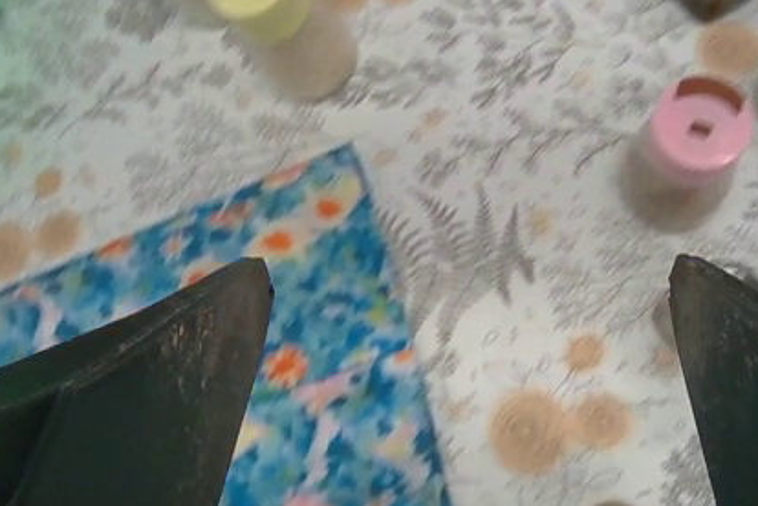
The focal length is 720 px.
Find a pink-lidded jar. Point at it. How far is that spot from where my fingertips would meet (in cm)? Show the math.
Where the fingertips would meet: pixel (468, 275), depth ≈ 14.9 cm
Pink-lidded jar: pixel (687, 151), depth ≈ 33.0 cm
Forward = object depth − fingertip depth = 33.0 − 14.9 = 18.1 cm
Right of the fingertips ≈ 9.9 cm
Down from the fingertips ≈ -3.3 cm
Total distance = √(forward² + right² + down²) = √(18.1² + 9.9² + (-3.3)²) = 20.9 cm
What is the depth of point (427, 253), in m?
0.442
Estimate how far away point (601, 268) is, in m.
0.427
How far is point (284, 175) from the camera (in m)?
0.453
